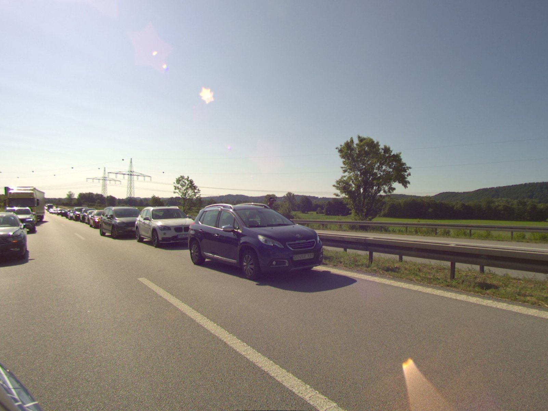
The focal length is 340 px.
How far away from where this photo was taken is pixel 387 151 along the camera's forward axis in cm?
3023

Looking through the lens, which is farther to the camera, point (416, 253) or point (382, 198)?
point (382, 198)

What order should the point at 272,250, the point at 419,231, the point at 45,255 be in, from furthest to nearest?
the point at 419,231 > the point at 45,255 > the point at 272,250

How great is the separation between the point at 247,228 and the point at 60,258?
7462mm

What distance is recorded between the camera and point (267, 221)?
29.2ft

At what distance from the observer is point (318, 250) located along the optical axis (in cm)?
702

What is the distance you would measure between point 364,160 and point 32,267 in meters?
25.7

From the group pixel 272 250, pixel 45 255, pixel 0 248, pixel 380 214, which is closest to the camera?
pixel 272 250

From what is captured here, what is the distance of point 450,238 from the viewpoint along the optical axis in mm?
19340

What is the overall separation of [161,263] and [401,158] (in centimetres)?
2535

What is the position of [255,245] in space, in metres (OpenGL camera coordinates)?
(-0.36, -0.76, -6.72)

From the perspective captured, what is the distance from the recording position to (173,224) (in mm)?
13033

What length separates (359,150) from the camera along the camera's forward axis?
29976 mm

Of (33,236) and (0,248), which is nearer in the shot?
(0,248)

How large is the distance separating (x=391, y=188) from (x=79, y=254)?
23552mm

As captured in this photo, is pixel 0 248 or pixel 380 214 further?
pixel 380 214

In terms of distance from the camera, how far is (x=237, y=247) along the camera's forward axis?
718 centimetres

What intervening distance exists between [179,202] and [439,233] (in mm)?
58539

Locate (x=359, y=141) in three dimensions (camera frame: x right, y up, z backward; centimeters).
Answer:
(798, 579, -3165)

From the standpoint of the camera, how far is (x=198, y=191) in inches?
2844

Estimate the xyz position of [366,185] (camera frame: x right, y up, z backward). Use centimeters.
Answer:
(834, 179, -3067)

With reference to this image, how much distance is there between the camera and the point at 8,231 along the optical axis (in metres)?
10.2

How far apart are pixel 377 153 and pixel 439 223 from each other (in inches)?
343
